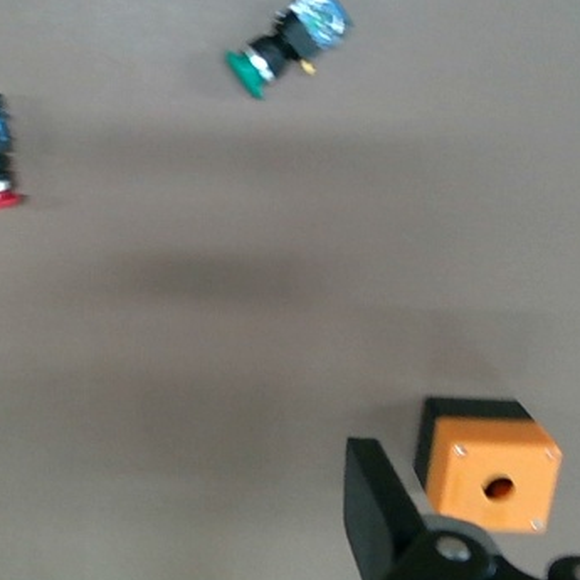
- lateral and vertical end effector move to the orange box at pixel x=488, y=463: Right: 21.5 cm, then down: 14.9 cm
